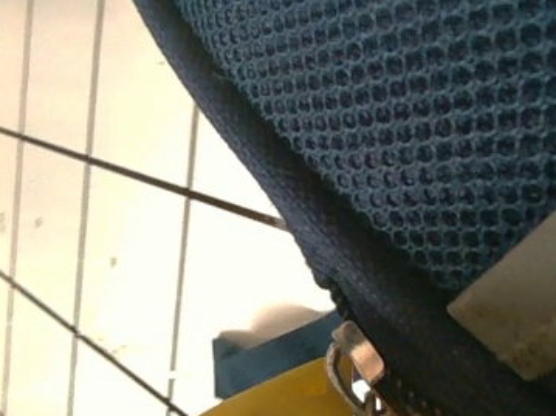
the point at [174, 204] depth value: 11.4 in
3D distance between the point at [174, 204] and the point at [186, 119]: 1.6 in
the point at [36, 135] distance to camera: 15.9 in
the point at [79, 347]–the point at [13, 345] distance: 4.1 in
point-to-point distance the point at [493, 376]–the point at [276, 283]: 6.6 in
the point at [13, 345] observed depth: 17.5 in
